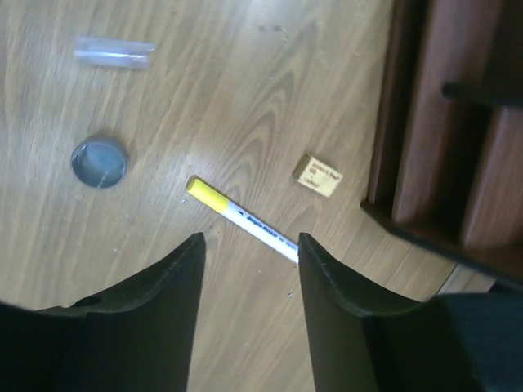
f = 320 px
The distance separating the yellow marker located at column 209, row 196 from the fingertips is 0.096 meters.
